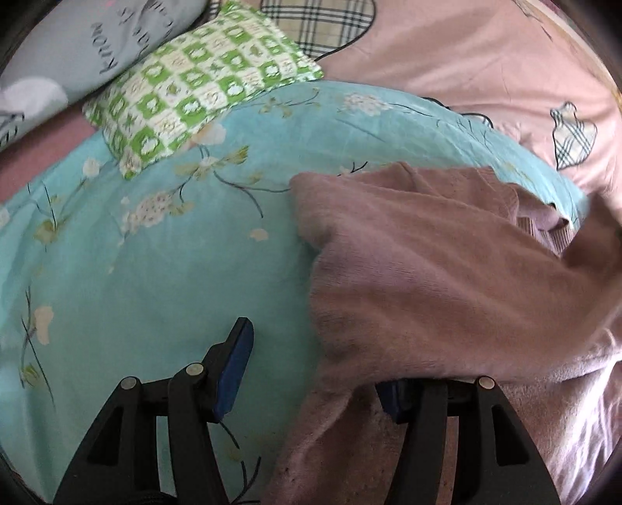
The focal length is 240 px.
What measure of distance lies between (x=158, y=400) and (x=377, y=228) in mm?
132

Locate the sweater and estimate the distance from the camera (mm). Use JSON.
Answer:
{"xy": [427, 272], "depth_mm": 105}

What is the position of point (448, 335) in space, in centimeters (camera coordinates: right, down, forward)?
(6.0, 3.1, 8.4)

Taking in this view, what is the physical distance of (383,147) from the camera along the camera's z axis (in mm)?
240

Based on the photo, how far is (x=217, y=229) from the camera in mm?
164

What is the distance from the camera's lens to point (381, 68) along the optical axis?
0.992 ft

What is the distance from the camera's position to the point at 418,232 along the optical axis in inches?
5.41

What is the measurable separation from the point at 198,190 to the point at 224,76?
210 millimetres

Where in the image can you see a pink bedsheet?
(466,58)

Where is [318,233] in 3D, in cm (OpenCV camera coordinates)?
(0.7, -1.5, 13.1)

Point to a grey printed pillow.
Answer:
[97,46]

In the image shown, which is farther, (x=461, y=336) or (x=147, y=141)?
(x=147, y=141)

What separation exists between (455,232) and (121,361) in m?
0.225

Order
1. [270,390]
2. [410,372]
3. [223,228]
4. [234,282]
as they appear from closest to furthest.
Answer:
[410,372] < [270,390] < [234,282] < [223,228]

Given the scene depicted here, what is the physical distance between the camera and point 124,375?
9.2 centimetres

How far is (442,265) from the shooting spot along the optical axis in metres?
0.120

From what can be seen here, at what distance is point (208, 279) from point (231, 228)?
0.146ft

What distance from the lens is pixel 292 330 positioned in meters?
0.123

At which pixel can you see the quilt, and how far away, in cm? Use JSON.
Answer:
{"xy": [155, 272], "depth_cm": 13.9}

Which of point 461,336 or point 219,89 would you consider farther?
point 219,89

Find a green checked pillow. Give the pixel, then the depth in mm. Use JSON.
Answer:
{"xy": [202, 85], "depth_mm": 241}

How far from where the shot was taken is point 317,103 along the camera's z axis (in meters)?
0.278
